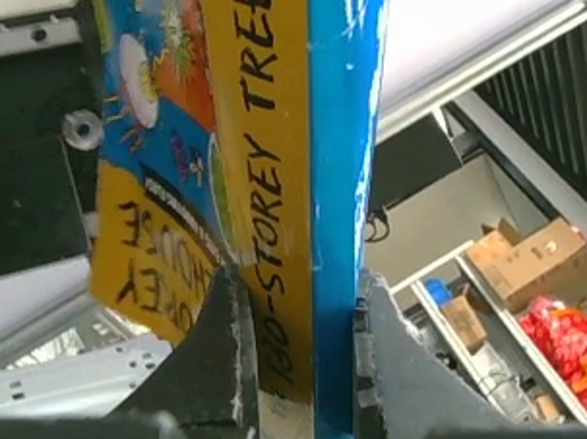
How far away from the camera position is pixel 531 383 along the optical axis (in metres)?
3.743

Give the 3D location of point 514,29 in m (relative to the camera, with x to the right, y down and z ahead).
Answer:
(0.268, -0.230, 0.892)

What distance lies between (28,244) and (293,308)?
21.7 cm

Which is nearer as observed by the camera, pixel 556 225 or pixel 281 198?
pixel 281 198

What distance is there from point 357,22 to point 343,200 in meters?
0.025

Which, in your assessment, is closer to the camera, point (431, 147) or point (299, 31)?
point (299, 31)

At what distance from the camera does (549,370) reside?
3.646 m

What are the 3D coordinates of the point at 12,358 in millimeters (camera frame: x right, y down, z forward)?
(-339, 168, 940)

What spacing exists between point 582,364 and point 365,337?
149.96 inches

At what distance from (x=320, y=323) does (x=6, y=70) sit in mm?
244

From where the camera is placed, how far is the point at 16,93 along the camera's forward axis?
0.312m

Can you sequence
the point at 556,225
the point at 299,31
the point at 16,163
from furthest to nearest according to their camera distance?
the point at 556,225 → the point at 16,163 → the point at 299,31

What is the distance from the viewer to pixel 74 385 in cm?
59.3

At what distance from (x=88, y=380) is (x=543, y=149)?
12.849 ft

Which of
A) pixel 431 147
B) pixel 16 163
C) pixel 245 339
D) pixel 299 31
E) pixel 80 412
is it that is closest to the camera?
pixel 299 31

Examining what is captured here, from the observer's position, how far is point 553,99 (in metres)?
3.952

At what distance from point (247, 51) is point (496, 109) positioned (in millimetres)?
4435

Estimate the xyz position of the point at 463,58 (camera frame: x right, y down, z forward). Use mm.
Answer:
(205, -194, 891)

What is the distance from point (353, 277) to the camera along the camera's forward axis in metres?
0.112

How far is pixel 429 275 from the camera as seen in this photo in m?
4.141

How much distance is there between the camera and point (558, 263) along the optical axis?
12.494 feet

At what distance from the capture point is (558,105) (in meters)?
3.922

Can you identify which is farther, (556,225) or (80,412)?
(556,225)
